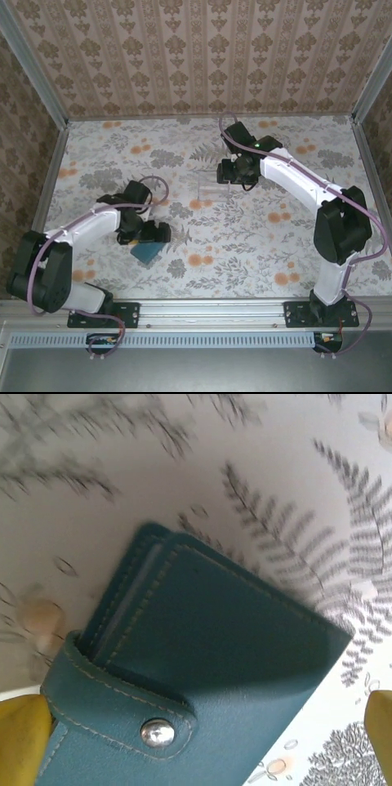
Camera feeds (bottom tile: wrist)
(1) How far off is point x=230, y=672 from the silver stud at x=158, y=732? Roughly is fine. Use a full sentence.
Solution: Point x=230, y=672 lies at a distance from the silver stud at x=158, y=732 of about 1 inch.
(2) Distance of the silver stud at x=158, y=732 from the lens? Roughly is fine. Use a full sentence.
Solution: Relative to the camera, the silver stud at x=158, y=732 sits at a depth of 4 inches.
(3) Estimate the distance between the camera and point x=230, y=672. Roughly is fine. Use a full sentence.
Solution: Point x=230, y=672 has a depth from the camera of 4 inches.
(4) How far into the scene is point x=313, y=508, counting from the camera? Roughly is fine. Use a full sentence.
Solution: Point x=313, y=508 sits 4 inches from the camera.
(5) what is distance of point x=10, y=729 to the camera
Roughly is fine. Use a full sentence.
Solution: The distance from the camera to point x=10, y=729 is 3 inches.
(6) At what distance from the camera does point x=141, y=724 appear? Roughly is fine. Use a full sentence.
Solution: The image puts point x=141, y=724 at a depth of 4 inches.
